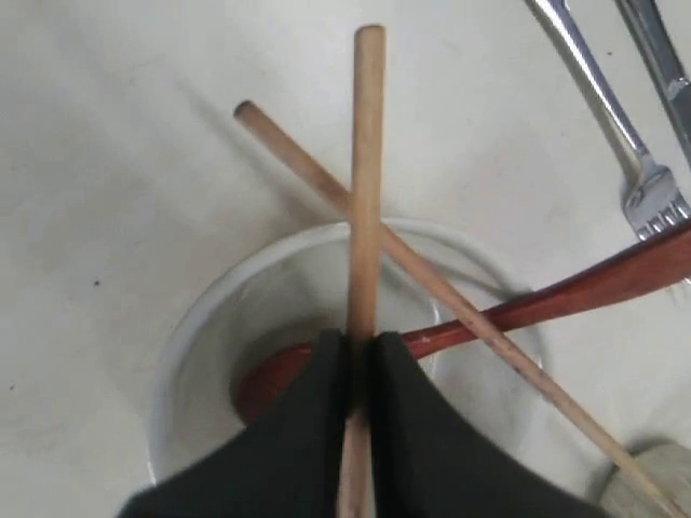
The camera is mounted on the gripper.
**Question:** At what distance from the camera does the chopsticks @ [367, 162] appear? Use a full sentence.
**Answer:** Looking through the camera, the chopsticks @ [367, 162] is about 4.3 inches away.

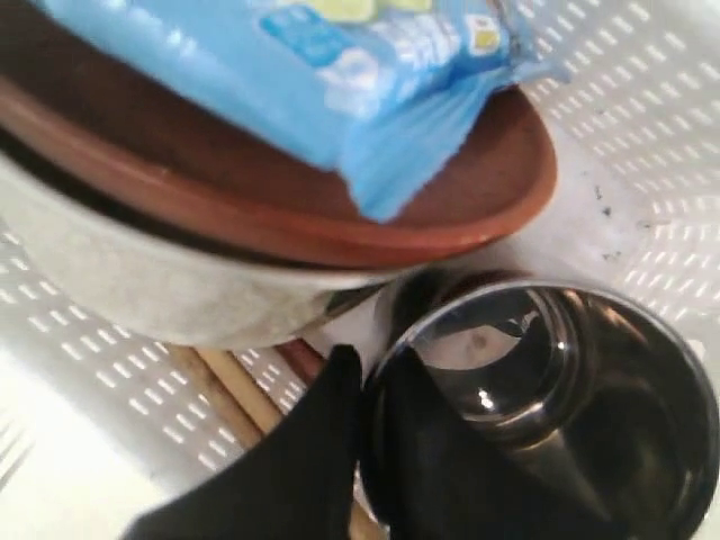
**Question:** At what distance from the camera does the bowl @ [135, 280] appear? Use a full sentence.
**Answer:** Looking through the camera, the bowl @ [135, 280] is about 4.0 inches away.

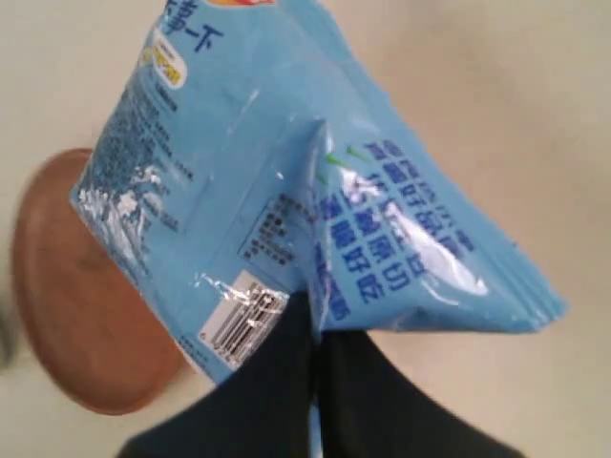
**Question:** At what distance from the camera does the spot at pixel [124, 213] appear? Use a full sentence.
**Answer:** Looking through the camera, the spot at pixel [124, 213] is about 5.2 inches away.

